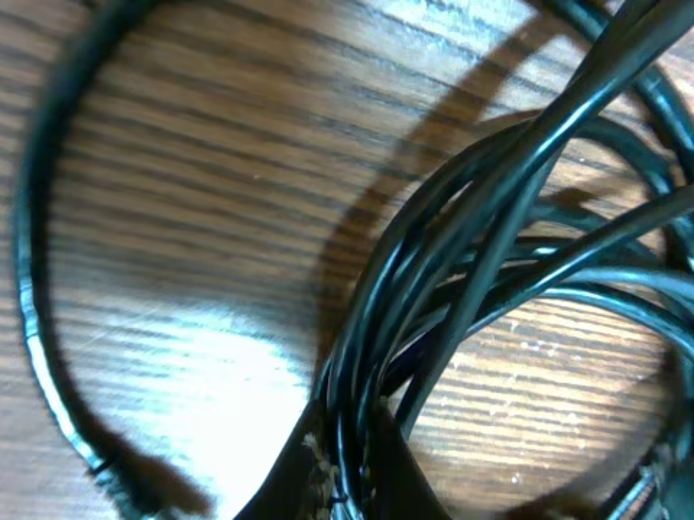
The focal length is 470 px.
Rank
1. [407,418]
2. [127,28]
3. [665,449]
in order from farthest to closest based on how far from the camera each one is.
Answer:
[665,449], [407,418], [127,28]

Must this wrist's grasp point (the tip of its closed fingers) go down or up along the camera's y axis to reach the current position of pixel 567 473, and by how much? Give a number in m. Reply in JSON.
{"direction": "down", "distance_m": 0.025}

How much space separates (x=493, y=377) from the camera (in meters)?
0.108

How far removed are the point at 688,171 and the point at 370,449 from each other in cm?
7.9

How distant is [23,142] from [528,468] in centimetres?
13.4

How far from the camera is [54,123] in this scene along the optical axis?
0.239 ft

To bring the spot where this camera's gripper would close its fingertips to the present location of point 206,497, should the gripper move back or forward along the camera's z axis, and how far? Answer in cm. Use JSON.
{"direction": "forward", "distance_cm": 2.1}

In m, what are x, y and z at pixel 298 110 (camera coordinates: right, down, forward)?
(-0.008, -0.024, 0.076)

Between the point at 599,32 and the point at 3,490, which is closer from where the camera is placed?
the point at 599,32

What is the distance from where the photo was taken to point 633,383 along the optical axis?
0.373 ft

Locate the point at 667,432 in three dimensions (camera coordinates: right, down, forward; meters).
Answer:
(0.087, 0.047, 0.124)

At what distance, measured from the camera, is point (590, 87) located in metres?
0.069

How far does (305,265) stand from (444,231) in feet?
0.088

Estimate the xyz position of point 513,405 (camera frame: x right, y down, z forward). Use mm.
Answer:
(40, 35, 113)

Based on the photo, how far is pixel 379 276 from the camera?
0.083 metres

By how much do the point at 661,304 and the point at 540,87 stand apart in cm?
5.7

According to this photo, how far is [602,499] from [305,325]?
0.355 ft

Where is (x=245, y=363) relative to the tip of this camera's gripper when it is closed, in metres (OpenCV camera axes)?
(-0.022, -0.012, 0.003)

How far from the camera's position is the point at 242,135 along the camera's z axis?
7.7 centimetres

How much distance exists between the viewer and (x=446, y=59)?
0.244 feet

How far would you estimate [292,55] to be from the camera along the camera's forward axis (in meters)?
0.072

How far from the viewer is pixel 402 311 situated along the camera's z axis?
8.4 cm

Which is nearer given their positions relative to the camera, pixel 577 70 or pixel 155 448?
pixel 577 70

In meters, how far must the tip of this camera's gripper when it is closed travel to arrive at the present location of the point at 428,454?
0.033

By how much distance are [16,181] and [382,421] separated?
0.073 metres

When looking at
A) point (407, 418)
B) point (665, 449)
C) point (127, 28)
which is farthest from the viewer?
point (665, 449)

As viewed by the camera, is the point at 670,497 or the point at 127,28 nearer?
the point at 127,28
